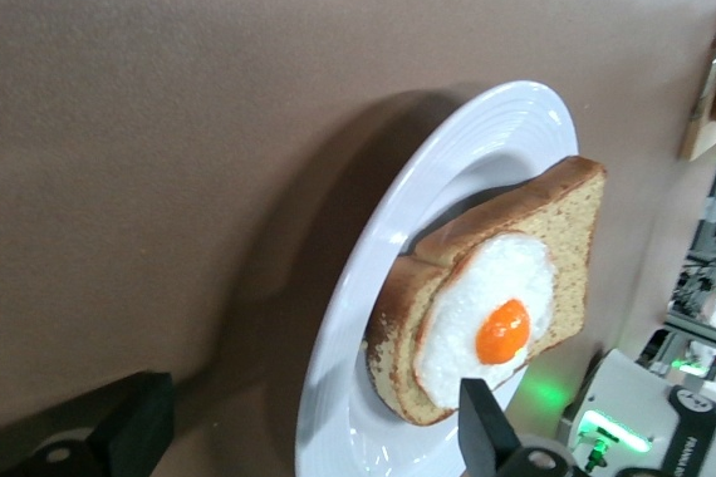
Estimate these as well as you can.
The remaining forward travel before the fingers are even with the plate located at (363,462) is 4.0 cm.
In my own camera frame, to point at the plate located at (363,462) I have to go down.
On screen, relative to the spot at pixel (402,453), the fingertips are higher.
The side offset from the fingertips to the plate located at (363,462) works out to 1.7 cm to the right.
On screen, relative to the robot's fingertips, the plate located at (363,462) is lower.
